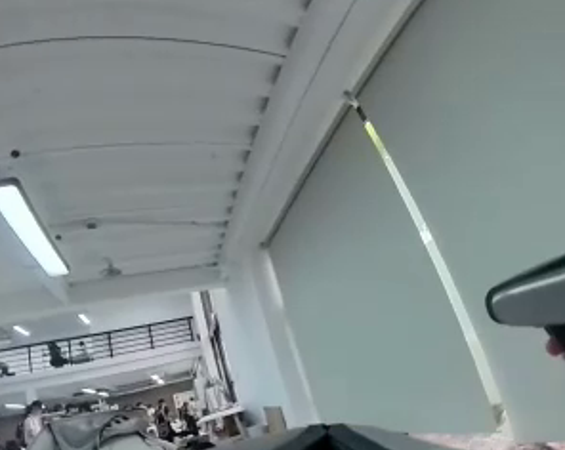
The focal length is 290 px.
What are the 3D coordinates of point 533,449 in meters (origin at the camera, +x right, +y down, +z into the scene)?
(0.912, 0.783, 0.604)

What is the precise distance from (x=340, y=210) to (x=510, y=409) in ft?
4.670

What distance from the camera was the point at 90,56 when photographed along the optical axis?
1338 mm

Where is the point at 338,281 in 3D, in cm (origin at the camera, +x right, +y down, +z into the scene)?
(37.3, 37.0, 185.7)

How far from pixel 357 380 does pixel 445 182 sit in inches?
53.54

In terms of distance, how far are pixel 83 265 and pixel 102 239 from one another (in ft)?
1.959

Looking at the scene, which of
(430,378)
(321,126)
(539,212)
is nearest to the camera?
(539,212)

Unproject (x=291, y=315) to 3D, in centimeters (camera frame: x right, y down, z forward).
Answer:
(7.0, 83.1, 255.5)

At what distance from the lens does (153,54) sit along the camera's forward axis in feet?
4.810

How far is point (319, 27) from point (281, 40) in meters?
0.264

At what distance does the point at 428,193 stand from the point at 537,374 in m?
0.880

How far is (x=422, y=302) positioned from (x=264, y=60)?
163.4 centimetres

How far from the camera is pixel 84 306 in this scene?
10.283 feet

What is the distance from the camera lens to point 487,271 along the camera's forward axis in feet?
3.086

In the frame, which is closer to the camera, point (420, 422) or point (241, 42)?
point (420, 422)

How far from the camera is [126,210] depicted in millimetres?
2485

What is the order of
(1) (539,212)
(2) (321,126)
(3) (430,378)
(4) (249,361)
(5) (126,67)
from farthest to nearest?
1. (4) (249,361)
2. (2) (321,126)
3. (5) (126,67)
4. (3) (430,378)
5. (1) (539,212)

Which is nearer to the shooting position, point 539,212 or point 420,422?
point 539,212

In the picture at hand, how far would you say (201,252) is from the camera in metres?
3.539

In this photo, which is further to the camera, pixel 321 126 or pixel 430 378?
pixel 321 126

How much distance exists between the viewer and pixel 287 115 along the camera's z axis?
186.8cm

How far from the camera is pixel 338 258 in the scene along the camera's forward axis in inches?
73.01

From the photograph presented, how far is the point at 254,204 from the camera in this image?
2556 millimetres
